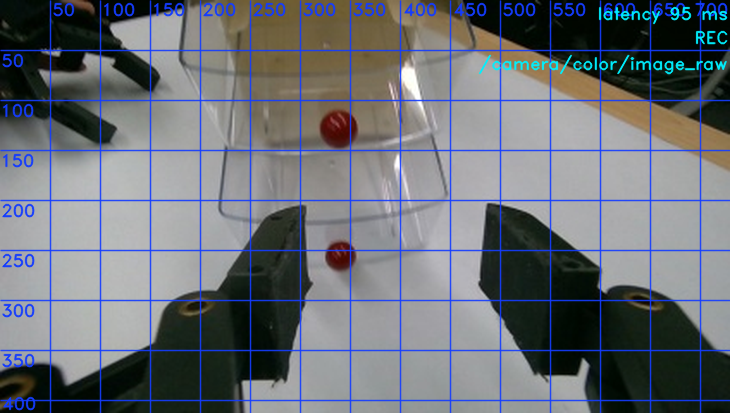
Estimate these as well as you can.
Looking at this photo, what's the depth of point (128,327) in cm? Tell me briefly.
About 21.1 cm.
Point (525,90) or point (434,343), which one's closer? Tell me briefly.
Point (434,343), it seems.
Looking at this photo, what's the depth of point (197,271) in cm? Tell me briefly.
It's 23.8 cm away.
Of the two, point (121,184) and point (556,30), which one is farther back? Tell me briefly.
My answer is point (556,30).
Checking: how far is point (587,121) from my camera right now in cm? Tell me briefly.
Its depth is about 35.6 cm.
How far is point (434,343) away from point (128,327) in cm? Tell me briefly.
Roughly 17.4 cm.
